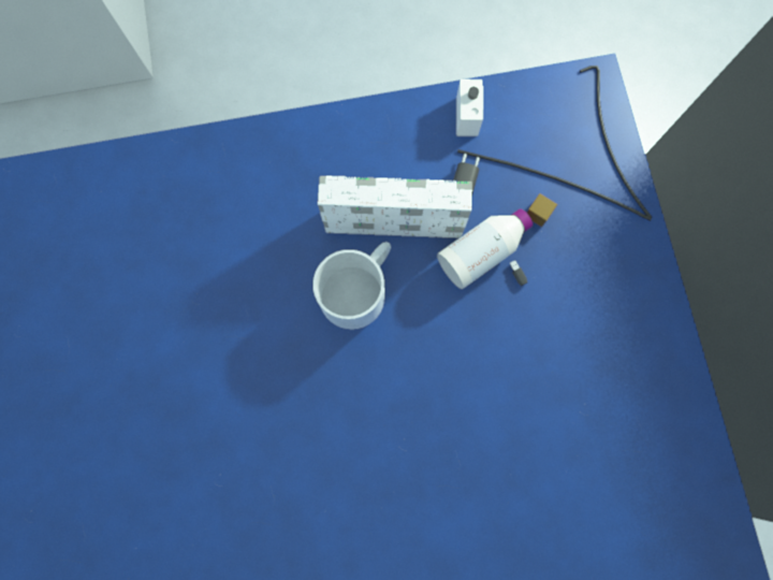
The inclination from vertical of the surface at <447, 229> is 0°.
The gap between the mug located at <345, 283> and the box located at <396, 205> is 0.026 m.
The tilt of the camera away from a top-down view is 13°.
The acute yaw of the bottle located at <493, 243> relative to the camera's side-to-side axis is 36°.
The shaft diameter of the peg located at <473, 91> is 0.015 m.
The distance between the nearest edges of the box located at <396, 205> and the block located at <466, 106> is 0.119 m.
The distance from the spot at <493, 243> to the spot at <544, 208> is 0.101 m.
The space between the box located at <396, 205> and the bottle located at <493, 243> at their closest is 0.005 m.
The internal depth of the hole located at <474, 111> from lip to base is 0.003 m.
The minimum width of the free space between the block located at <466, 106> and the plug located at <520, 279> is 0.197 m.
